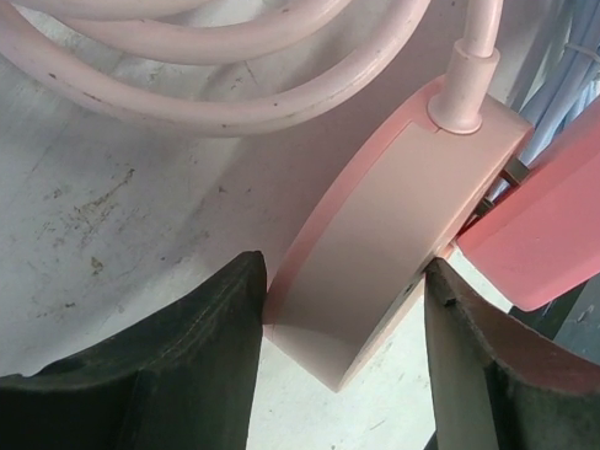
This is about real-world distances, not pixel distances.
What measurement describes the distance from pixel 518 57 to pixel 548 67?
0.034 metres

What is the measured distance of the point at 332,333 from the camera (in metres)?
0.131

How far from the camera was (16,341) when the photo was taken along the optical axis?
137 millimetres

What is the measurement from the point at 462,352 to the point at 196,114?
2.71 inches

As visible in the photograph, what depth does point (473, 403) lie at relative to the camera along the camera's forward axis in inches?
3.11

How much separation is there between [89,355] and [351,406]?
0.663 ft

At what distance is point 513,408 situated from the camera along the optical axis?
60 millimetres

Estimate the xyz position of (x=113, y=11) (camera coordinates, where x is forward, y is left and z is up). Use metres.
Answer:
(0.085, 0.029, 0.033)

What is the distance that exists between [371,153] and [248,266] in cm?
4.0

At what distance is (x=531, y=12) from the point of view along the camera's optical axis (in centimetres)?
22.3

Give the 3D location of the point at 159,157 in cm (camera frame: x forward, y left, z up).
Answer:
(14.0, 3.5, 1.7)

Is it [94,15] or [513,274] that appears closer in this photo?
[94,15]

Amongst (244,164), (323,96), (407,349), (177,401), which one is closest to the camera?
(177,401)

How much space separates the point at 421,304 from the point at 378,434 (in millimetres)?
86

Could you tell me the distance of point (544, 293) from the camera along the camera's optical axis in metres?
0.147

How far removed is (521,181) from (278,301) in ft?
0.243

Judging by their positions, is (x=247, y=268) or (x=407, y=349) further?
(x=407, y=349)

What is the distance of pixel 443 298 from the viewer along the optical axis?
0.110m

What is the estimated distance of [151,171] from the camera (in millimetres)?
140

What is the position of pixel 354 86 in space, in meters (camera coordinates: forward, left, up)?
(0.112, -0.012, 0.030)

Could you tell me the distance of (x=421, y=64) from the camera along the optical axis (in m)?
0.190

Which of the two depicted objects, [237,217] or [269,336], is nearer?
[269,336]

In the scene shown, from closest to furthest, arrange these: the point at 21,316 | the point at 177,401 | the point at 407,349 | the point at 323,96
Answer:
the point at 177,401 < the point at 323,96 < the point at 21,316 < the point at 407,349
